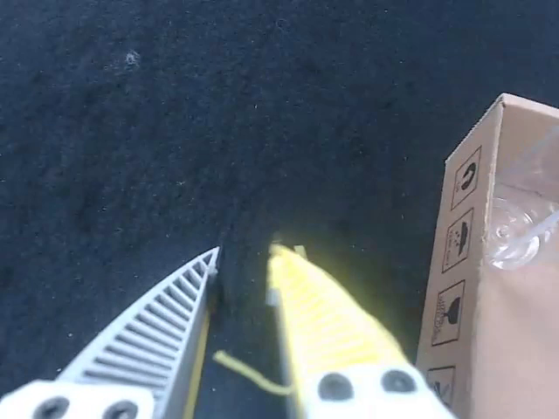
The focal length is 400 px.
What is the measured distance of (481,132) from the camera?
18.4cm

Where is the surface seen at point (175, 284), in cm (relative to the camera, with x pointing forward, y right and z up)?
(11.3, -2.7, -2.3)

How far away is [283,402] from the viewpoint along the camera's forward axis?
0.161m

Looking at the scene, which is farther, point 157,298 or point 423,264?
point 423,264

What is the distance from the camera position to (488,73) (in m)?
0.251

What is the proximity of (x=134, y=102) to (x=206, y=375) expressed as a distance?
15.0 cm

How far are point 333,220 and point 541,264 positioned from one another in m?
0.104

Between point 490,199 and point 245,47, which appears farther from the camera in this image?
point 245,47

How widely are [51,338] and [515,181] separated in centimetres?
22.6

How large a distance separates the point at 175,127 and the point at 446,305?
15.9 cm

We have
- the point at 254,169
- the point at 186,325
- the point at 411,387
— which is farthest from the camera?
the point at 254,169

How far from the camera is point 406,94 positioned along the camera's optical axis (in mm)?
239

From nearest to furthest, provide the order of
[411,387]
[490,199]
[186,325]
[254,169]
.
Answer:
[411,387], [186,325], [490,199], [254,169]

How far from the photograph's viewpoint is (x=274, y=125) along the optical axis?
8.77 inches

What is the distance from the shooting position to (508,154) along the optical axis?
0.187 meters

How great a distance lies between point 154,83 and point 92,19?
6.8 cm

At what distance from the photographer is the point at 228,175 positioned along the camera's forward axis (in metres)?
0.206

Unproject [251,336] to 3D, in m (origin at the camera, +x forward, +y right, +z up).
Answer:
(0.172, -0.007, -0.057)

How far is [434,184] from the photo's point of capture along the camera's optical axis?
0.695 feet

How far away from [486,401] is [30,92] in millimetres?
274

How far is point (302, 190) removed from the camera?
205 millimetres

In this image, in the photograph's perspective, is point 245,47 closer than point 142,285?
No

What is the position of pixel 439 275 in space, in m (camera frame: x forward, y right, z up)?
(0.178, 0.076, -0.032)
